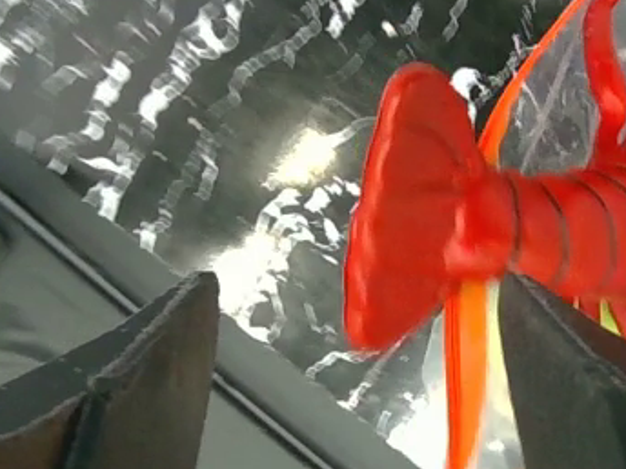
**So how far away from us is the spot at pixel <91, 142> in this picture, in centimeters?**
That's 46.4 centimeters.

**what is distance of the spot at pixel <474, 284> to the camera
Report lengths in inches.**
7.1 inches.

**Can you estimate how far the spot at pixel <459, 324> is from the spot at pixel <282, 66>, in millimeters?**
Around 288 millimeters.

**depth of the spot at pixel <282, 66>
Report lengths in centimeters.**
About 43.4 centimeters from the camera.

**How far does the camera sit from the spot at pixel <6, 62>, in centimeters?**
It's about 48.2 centimeters away.

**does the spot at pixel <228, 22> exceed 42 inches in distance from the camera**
No.

